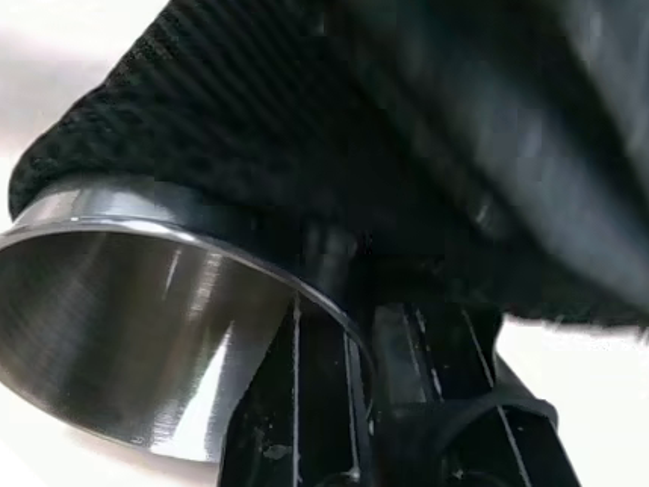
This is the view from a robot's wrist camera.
- Tell me the distance from the viewpoint to the spot at pixel x=262, y=68.
a: 20.7 centimeters
b: 7.1 centimeters
c: 12.1 centimeters
d: 4.2 centimeters
- b
- Distance of the spot at pixel x=366, y=336 from the lens?
a: 16.3 centimeters
b: 10.7 centimeters
c: 25.0 centimeters
d: 7.0 centimeters
- d
- What's the length of the vector from the spot at pixel x=366, y=336 to the spot at pixel x=486, y=368?
- 1.4 centimeters
